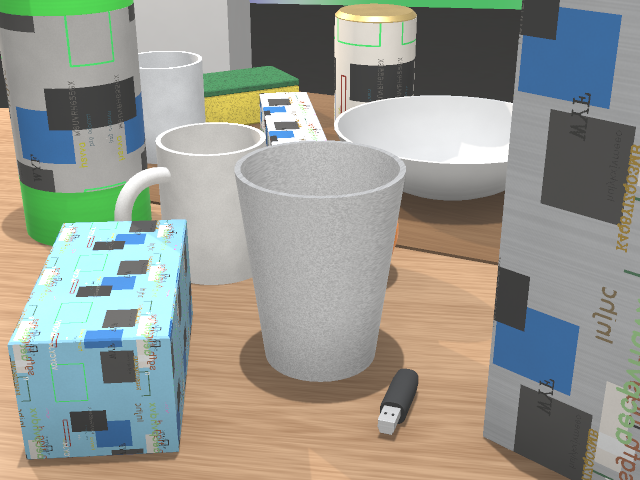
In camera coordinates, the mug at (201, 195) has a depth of 53.3 centimetres.
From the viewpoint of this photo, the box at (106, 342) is 37.9 centimetres away.
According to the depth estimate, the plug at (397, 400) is 42.1 centimetres from the camera.
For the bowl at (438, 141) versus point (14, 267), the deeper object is the bowl at (438, 141).
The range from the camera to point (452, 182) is 63.4 centimetres.
